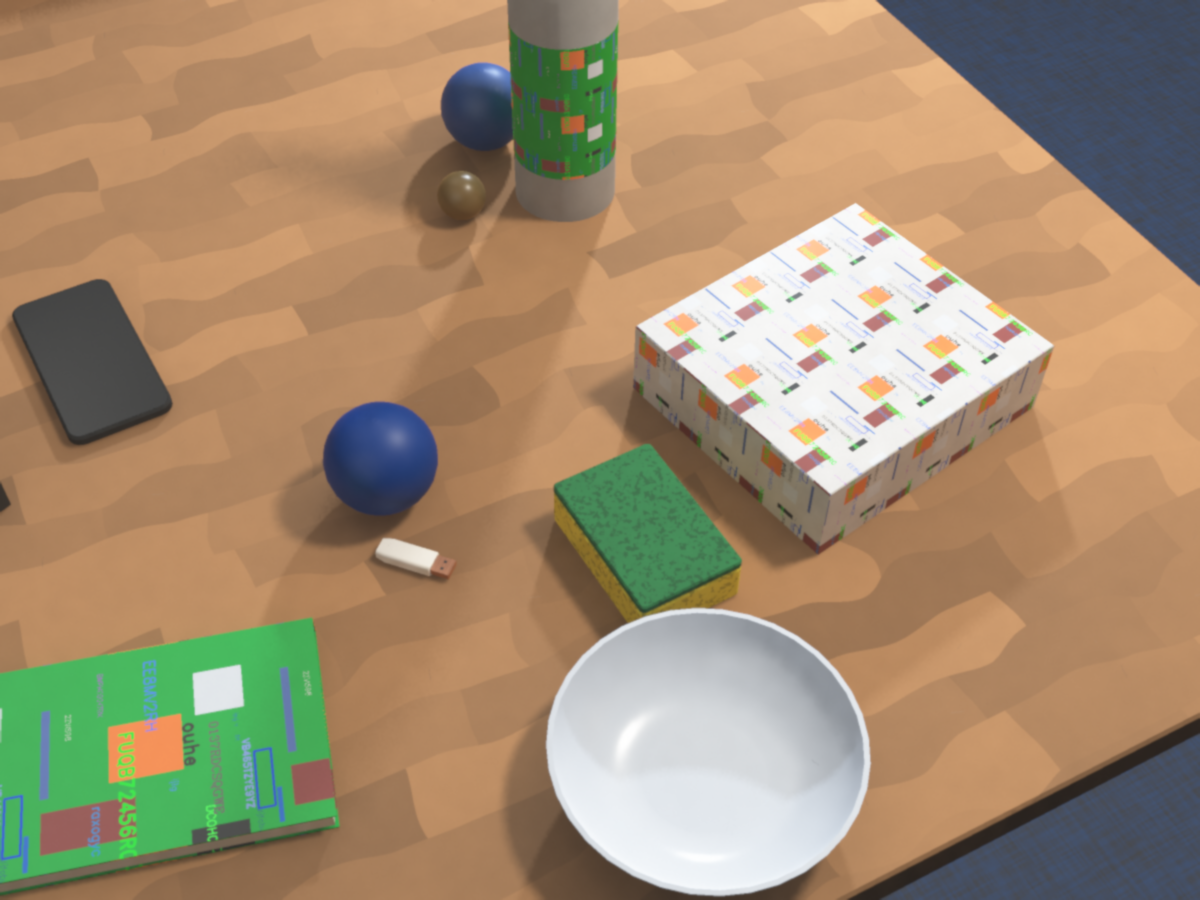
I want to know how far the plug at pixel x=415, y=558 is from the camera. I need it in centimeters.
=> About 88.6 centimetres from the camera.
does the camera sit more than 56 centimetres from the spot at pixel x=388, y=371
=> Yes.
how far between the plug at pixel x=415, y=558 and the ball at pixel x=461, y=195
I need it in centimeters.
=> Somewhere around 31.5 centimetres.
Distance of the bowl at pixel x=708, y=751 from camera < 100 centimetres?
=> Yes.
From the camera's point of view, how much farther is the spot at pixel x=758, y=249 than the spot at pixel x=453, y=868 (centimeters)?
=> Around 31.8 centimetres, I think.
